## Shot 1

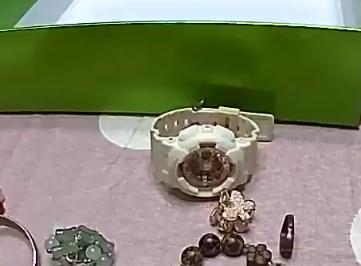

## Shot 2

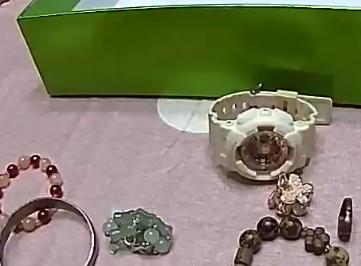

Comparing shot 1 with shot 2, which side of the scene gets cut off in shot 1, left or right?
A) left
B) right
A
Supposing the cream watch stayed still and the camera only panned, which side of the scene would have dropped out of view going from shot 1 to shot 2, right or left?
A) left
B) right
B
